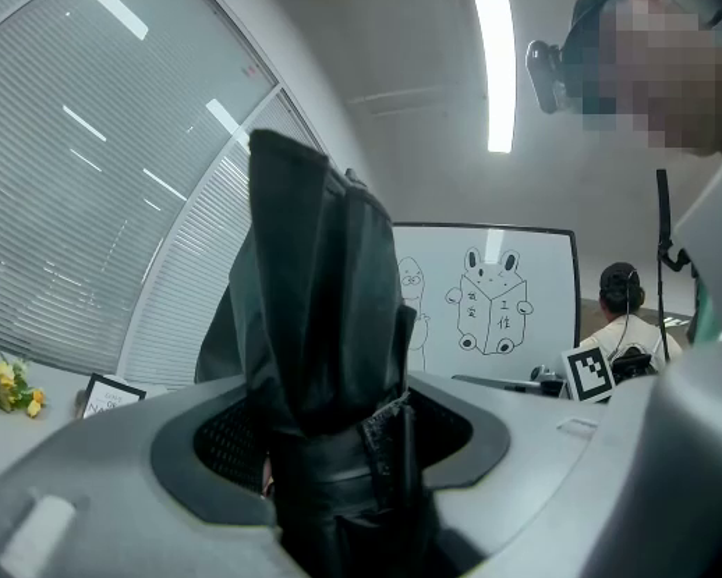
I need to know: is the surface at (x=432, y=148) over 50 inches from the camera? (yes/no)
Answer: yes
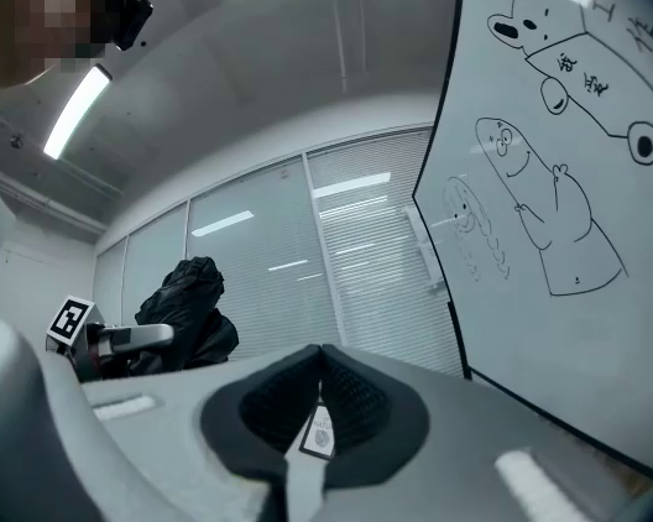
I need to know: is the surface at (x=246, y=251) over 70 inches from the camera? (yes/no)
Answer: no
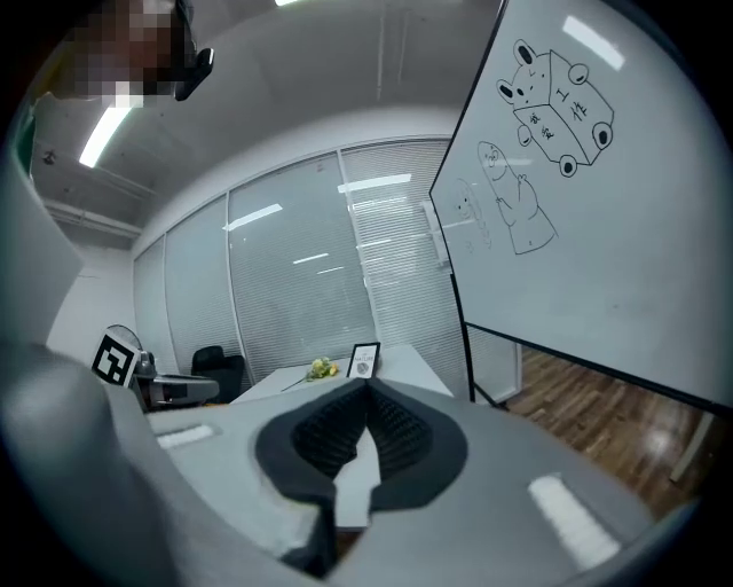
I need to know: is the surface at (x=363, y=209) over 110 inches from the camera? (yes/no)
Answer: no
